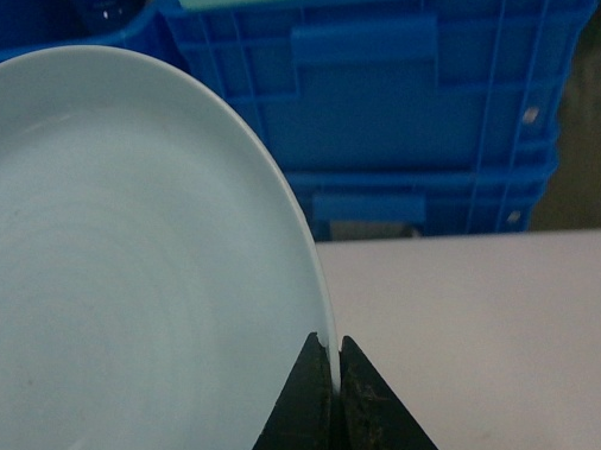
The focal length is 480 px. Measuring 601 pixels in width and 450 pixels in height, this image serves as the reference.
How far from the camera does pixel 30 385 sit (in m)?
0.13

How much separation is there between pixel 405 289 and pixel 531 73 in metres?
0.19

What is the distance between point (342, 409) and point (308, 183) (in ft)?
1.24

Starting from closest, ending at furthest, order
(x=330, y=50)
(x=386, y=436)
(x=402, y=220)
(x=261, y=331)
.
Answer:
1. (x=386, y=436)
2. (x=261, y=331)
3. (x=330, y=50)
4. (x=402, y=220)

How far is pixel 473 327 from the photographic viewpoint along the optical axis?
37.1 centimetres

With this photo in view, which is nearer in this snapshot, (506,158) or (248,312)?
(248,312)

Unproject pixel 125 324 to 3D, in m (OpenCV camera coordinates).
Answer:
(-0.047, 0.027, 0.126)

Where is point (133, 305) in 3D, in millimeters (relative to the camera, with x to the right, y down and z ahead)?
(-45, 22, 127)

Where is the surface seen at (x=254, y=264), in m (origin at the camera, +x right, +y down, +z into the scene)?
(-0.011, 0.010, 0.117)

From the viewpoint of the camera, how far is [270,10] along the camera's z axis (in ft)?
1.15

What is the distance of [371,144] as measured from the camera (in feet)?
1.39

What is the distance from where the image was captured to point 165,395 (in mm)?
118

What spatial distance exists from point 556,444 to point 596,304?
4.87 inches

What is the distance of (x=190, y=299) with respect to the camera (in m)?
0.12

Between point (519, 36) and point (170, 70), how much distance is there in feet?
1.01

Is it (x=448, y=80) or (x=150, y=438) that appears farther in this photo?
(x=448, y=80)

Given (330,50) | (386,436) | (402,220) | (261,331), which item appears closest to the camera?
(386,436)

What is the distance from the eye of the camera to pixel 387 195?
1.463ft

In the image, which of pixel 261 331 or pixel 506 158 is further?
pixel 506 158

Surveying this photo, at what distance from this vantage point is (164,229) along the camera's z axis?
0.13 metres

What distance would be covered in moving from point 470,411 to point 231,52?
31.9 cm

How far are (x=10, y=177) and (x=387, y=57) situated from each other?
0.917 ft

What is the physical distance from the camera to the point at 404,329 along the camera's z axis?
377 millimetres
